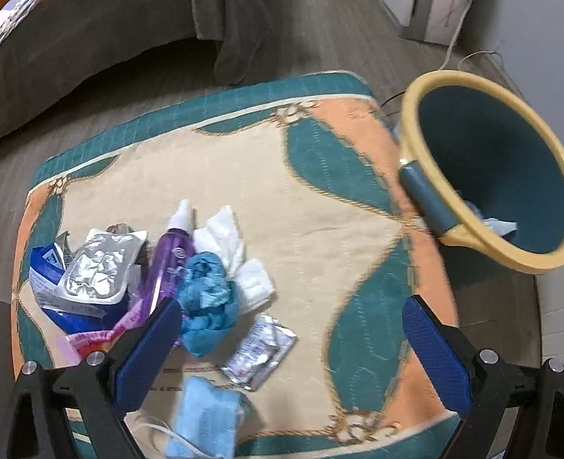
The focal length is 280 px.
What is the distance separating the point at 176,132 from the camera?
11.11 inches

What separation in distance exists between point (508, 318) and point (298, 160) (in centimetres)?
48.6

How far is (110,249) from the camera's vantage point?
0.213 metres

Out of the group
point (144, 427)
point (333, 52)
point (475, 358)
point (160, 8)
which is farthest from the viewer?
point (333, 52)

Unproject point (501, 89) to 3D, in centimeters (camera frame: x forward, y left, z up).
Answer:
(24.1, -29.2, 18.7)

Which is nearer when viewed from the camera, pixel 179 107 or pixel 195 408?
pixel 195 408

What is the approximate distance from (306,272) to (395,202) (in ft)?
0.313

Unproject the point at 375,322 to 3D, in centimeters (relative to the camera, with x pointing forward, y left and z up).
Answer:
(18.5, -6.8, -6.8)

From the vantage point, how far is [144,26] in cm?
50.2

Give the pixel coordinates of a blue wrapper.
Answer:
[50, 272]

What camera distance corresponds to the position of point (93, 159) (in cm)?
28.5

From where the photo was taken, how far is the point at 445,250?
209mm

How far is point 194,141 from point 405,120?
21.6 centimetres

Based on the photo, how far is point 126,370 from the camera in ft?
0.206

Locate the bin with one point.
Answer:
(492, 174)

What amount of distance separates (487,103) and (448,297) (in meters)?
0.276

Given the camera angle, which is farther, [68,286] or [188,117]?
[188,117]

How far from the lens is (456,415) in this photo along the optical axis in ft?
0.474

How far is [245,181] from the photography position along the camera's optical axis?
0.252m
